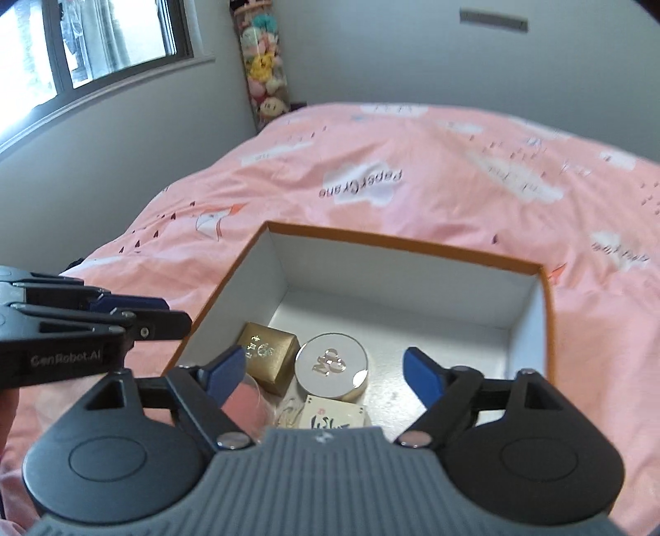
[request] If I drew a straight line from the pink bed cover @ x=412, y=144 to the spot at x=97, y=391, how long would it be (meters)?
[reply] Around 0.62 m
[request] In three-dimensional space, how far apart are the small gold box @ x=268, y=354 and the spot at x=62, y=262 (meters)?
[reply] Around 1.31 m
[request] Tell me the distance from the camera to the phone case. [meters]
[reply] No phone case in view
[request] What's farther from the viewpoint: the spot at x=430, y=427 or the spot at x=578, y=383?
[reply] The spot at x=578, y=383
